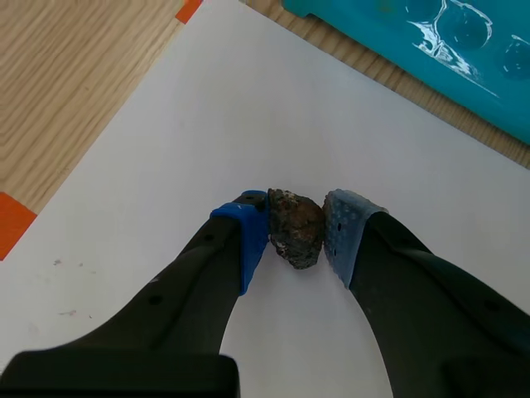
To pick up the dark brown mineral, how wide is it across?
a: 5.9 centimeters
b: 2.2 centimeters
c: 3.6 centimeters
b
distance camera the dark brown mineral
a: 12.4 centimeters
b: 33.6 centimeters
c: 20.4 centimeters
a
